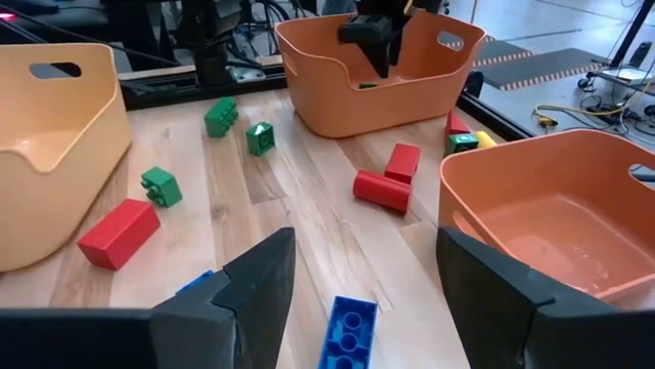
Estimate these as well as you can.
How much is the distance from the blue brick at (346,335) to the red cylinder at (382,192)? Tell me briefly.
6.3in or so.
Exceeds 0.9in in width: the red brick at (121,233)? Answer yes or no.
yes
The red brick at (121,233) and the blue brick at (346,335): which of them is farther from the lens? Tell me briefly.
the red brick
